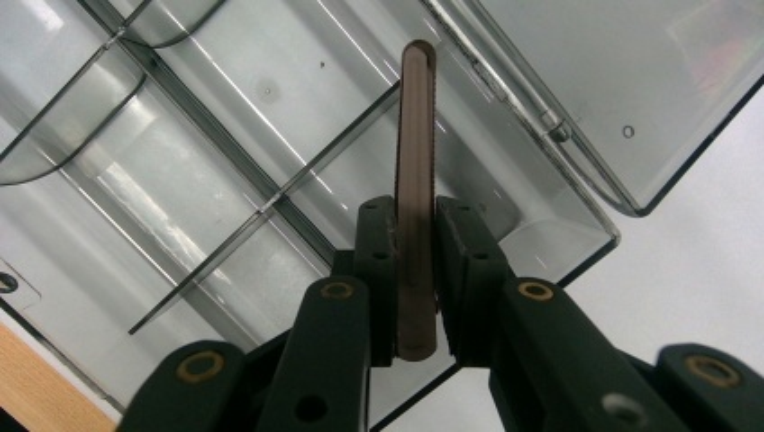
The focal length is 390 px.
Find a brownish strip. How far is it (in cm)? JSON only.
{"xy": [415, 180], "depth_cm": 9.0}
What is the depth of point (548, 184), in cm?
13.2
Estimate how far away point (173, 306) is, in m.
0.14
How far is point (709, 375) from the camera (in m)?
0.05
